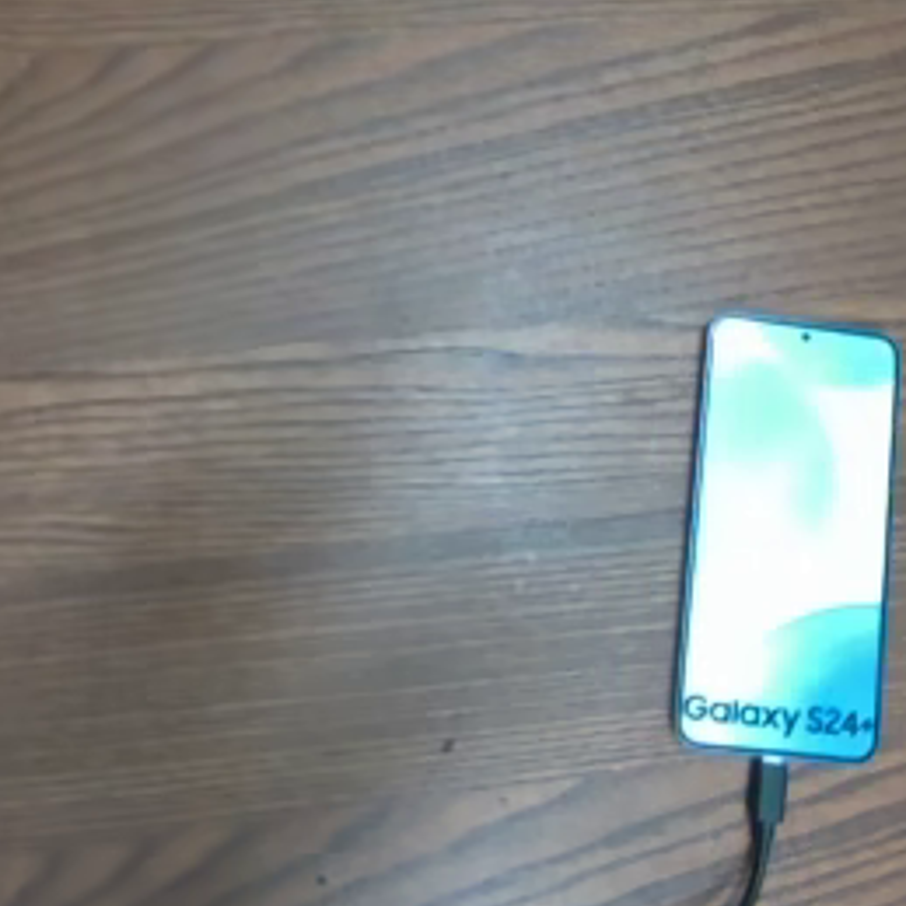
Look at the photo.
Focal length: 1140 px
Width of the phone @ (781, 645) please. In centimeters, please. 7.4 cm
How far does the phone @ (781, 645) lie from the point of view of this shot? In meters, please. 0.413 m
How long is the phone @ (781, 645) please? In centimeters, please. 15.7 cm
